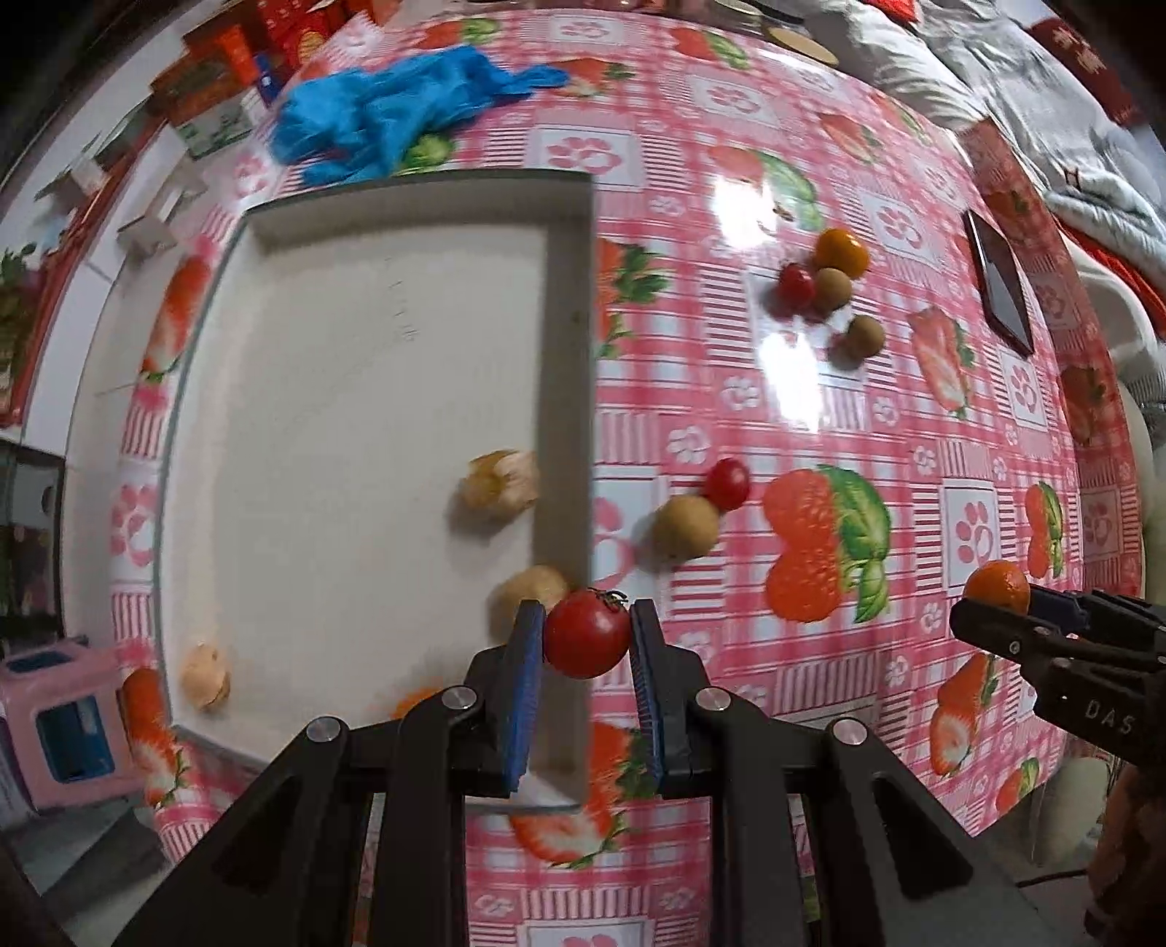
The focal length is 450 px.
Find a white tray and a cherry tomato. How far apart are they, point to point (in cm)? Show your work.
White tray: at (382, 333), depth ≈ 19.6 cm
Cherry tomato: at (726, 484), depth ≈ 18.8 cm
Difference across the image ≈ 17.8 cm
Depth difference = 19.6 - 18.8 = 0.8 cm
Distance = sqrt(difference across the image^2 + depth difference^2) = sqrt(17.8^2 + 0.8^2) = 17.8 cm
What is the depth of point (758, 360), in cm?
21.5
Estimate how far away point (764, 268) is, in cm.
22.5
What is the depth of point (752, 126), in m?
0.250
